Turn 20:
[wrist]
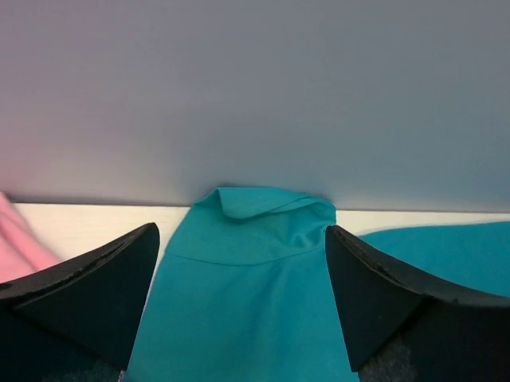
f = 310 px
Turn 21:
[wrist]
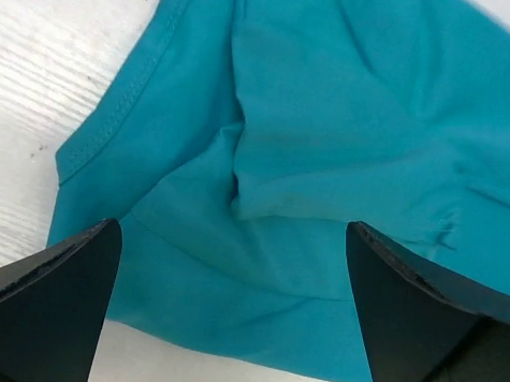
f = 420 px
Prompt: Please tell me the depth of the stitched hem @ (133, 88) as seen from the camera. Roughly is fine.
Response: about 0.21 m

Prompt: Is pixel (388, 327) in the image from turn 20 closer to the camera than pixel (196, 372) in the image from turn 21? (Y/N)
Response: Y

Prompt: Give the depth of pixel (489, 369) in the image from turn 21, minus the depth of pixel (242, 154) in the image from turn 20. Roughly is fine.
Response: -0.17 m

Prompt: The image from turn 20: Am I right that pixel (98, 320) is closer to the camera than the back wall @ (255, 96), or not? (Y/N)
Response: Y

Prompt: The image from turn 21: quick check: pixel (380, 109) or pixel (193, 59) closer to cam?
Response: pixel (193, 59)

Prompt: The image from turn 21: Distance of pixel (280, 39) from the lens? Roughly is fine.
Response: about 0.24 m

